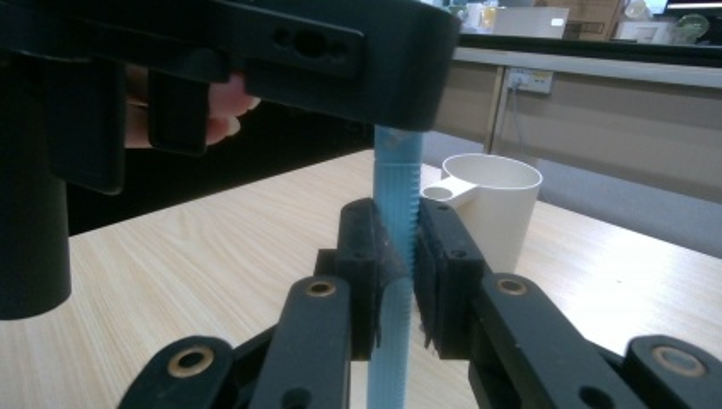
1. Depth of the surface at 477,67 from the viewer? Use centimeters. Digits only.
158.7
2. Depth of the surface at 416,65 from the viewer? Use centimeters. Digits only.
7.2
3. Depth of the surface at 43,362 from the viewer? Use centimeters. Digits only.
23.5
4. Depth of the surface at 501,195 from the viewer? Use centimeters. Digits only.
25.9
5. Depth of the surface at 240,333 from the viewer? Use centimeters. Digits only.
26.1
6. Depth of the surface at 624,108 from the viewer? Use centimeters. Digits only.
129.1
